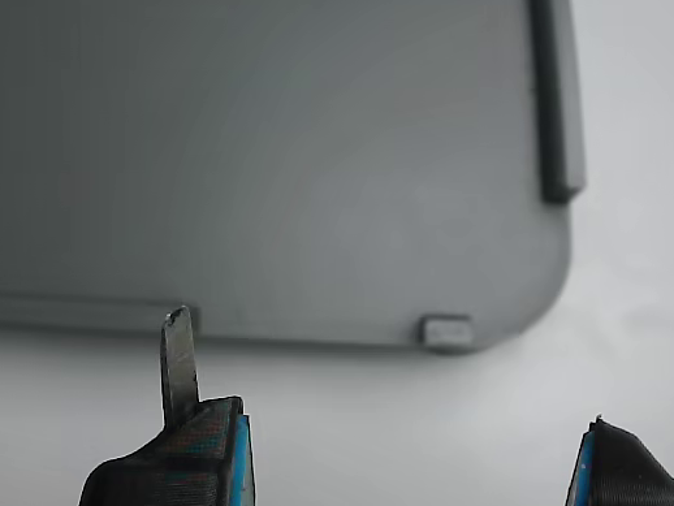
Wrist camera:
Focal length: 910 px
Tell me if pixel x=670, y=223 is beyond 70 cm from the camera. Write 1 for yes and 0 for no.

0

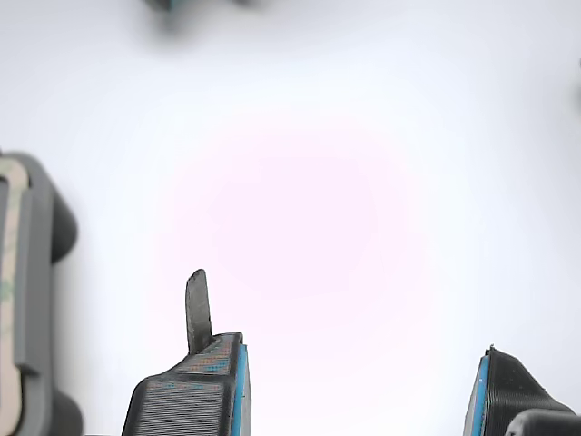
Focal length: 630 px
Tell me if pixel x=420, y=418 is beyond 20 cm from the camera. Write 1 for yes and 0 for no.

1

